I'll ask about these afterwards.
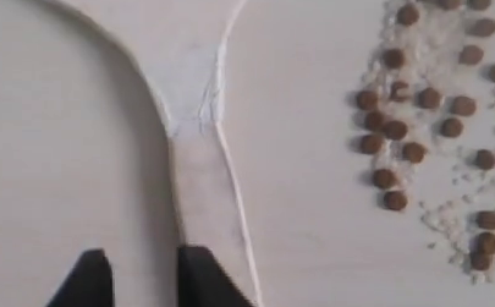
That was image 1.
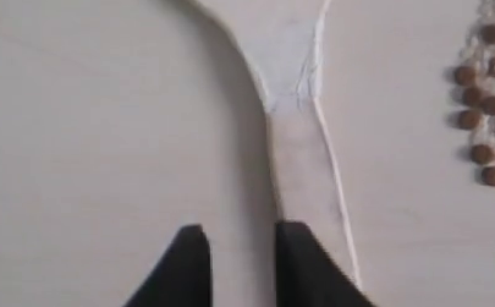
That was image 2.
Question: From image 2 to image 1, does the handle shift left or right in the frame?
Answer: Left

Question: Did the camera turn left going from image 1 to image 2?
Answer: Yes

